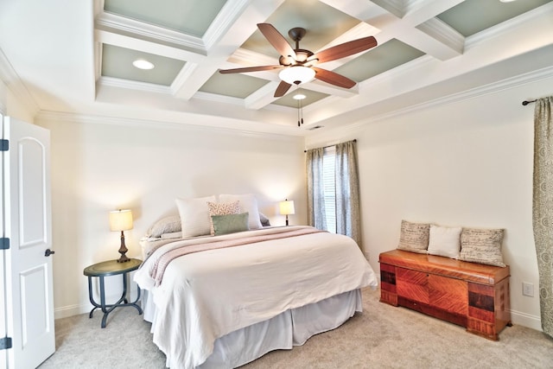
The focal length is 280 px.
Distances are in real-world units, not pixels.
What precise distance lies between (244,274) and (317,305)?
917 millimetres

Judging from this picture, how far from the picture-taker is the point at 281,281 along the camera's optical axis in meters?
2.41

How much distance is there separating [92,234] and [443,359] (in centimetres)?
390

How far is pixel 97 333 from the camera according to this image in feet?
9.31

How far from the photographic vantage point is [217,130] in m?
4.43

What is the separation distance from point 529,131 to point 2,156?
459 centimetres

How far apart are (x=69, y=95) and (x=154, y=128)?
1131mm

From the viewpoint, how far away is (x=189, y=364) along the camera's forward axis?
1909mm

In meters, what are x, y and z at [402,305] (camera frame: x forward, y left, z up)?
(3.23, -1.45, -1.39)

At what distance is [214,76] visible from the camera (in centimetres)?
322

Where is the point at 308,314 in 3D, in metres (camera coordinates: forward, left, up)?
(2.65, -0.31, -1.22)

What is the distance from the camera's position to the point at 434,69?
2.84 meters

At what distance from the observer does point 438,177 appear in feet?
11.3

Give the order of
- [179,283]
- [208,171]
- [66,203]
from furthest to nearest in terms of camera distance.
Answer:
[208,171]
[66,203]
[179,283]

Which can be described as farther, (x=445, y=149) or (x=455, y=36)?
(x=445, y=149)

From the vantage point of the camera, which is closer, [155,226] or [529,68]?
[529,68]

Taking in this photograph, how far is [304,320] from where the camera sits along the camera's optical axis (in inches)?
103

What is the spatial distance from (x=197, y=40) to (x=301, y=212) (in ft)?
12.1

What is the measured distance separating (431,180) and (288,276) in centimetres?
229

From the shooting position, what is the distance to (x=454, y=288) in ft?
9.06

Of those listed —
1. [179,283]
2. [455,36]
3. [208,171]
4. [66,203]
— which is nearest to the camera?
[179,283]

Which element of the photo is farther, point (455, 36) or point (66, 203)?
point (66, 203)

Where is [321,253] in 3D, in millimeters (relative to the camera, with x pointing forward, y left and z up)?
(2717, -438, -668)
